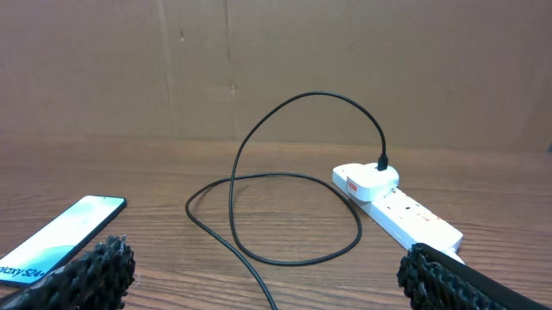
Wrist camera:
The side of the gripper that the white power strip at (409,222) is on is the right.
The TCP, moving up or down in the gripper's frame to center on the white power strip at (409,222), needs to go 14.9 centimetres down.
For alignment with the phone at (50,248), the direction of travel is left.
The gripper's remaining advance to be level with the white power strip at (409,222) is 20.7 centimetres.
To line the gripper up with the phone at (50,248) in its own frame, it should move 27.3 centimetres left and 17.4 centimetres down.
